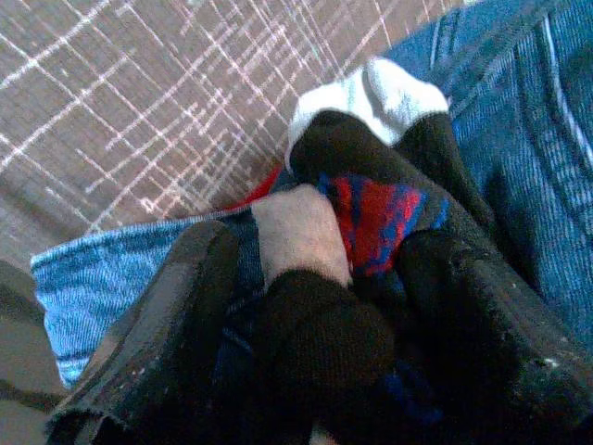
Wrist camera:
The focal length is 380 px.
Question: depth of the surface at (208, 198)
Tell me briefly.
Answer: Around 7.8 in.

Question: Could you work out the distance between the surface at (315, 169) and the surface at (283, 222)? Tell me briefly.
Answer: Approximately 0.8 in.

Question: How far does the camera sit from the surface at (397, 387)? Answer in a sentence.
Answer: It's roughly 3.0 in from the lens.

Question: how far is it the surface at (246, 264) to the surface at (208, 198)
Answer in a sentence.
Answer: The distance is about 3.6 in.

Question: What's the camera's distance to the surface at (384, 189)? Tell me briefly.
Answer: Depth: 3.8 in.

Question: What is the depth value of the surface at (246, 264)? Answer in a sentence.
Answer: I'd estimate 4.6 in.

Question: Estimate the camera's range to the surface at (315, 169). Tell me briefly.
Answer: 4.4 in or so.

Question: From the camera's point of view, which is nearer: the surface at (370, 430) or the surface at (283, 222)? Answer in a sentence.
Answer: That would be the surface at (370, 430).

